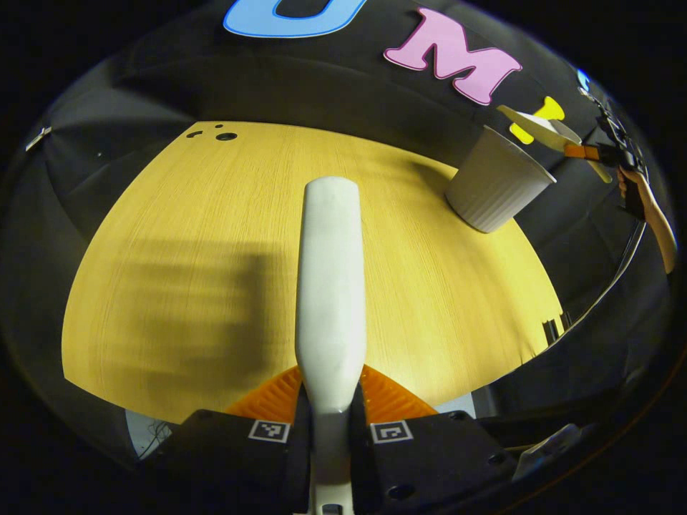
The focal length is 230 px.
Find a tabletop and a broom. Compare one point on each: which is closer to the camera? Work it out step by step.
Tabletop: pixel (185, 286), depth ≈ 22.4 cm
Broom: pixel (330, 272), depth ≈ 11.5 cm
Compare the depths: 11.5 < 22.4
Closer to the camera: broom
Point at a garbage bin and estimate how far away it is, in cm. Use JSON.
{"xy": [497, 187], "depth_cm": 35.5}
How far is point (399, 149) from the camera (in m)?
0.590
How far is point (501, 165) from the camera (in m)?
0.318
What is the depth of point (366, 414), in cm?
8.3
